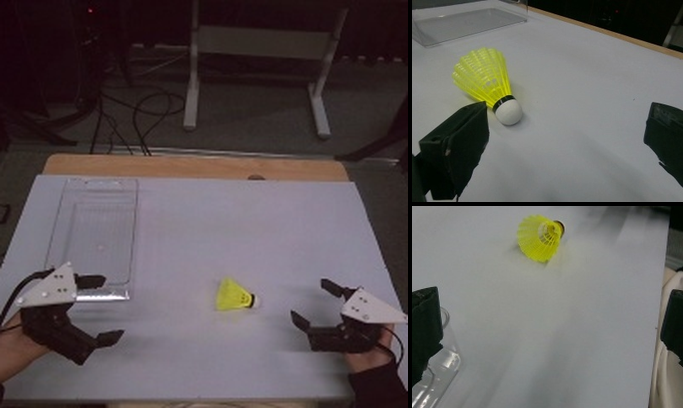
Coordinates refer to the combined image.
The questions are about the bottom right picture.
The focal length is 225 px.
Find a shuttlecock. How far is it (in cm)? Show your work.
Pixel: (541, 238)
Edge pixels: (518, 231), (558, 245)
Apparent size = √((558 − 518)² + (245 − 231)²) = 42 px
Real size ≈ 6.1 cm
Depth = focal length × real size / apparent size = 225 × 6.1 / 42 = 32.7 cm
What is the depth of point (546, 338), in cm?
24.2
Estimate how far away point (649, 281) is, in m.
0.308
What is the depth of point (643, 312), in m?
0.273
